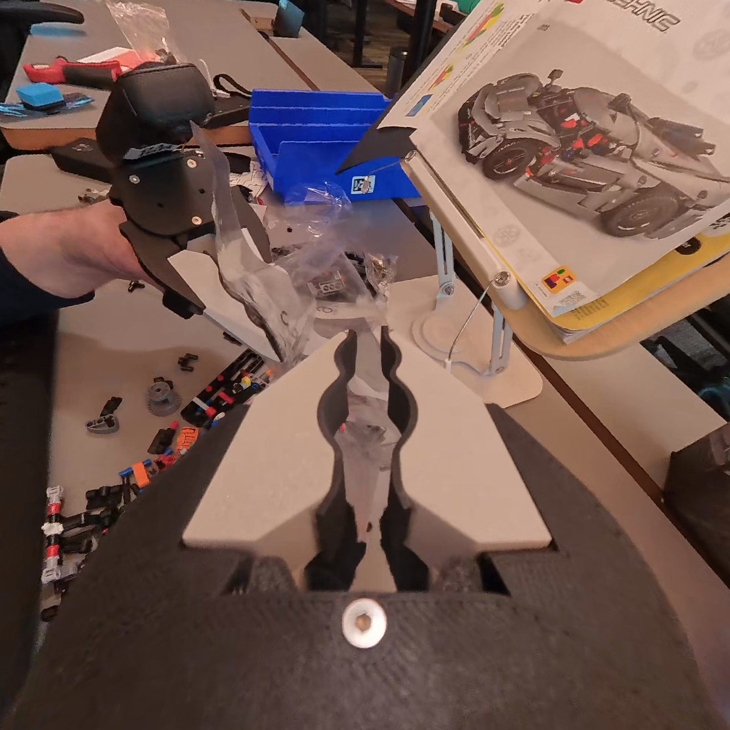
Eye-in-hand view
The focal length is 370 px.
Input: The point at (x=560, y=443) — depth? [m] Format: JSON
Output: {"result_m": 0.390}
Input: The point at (x=398, y=54) — depth? [m] Format: JSON
Output: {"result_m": 2.929}
Input: The point at (x=688, y=69) — depth? [m] Format: JSON
Output: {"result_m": 0.232}
Input: The point at (x=577, y=197) — depth? [m] Format: JSON
Output: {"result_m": 0.251}
Input: The point at (x=586, y=49) — depth? [m] Format: JSON
Output: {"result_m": 0.274}
Input: The point at (x=676, y=351) — depth? [m] Format: JSON
Output: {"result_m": 1.409}
Input: What is the depth value of the point at (x=357, y=40)? [m] Format: JSON
Output: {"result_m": 3.727}
